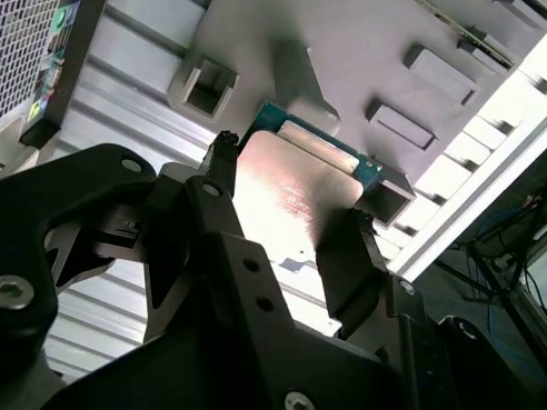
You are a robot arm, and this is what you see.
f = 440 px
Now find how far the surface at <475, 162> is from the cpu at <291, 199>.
11.7 inches
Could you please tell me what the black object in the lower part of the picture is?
It is a black robotic gripper with jointed fingers.
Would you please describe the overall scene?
A black gripper reaches toward a flat metallic piece with a green edge, which looks like a computer chip. Behind it is a grey panel with raised rectangular features, next to a light, ridged surface. Some dark framing and blue cables can be seen at the right side.
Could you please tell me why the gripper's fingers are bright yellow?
The gripper's fingers are actually black, not bright yellow.
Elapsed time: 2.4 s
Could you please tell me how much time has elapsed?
The elapsed time is 2.4 s.
